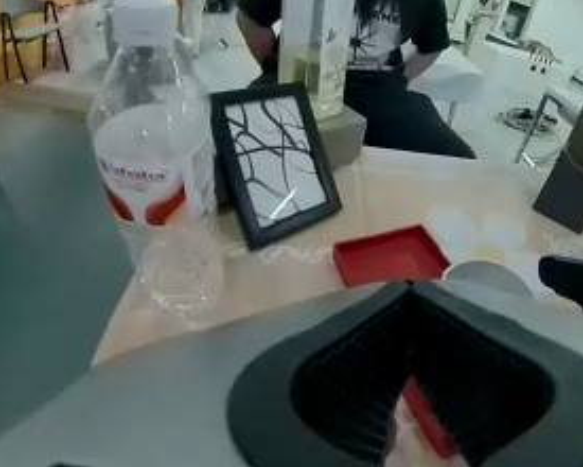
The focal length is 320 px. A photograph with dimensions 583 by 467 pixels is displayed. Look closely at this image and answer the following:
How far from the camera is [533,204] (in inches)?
14.22

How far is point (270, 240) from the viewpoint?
0.323 metres

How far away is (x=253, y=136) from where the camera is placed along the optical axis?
0.312 metres

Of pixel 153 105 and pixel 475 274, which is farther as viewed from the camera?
pixel 475 274

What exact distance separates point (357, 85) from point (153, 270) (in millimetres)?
700

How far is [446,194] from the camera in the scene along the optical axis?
0.386 meters

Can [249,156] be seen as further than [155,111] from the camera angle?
Yes

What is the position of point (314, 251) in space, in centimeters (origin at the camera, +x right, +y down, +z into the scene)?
(2.2, 1.8, 32.3)

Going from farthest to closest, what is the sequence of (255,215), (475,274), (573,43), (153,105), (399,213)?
(573,43) > (399,213) > (255,215) > (475,274) > (153,105)

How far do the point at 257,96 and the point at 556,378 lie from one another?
0.320m

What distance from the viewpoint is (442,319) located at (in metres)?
0.090

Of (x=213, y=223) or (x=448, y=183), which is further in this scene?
(x=448, y=183)

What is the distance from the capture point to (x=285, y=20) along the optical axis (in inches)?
12.30

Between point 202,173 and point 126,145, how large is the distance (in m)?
0.047

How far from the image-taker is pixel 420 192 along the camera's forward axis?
38.9 cm

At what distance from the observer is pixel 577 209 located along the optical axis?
0.314 meters

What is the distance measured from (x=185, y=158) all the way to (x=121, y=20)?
74 millimetres

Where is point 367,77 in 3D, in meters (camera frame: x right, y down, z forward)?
(0.182, -0.398, 0.744)

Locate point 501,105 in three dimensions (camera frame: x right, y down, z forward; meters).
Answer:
(2.398, -1.407, 2.943)

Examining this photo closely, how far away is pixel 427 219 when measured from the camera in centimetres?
35.4

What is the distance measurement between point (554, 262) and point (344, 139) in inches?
11.02

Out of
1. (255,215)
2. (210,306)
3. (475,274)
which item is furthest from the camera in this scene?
(255,215)

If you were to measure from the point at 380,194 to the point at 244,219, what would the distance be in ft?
0.556
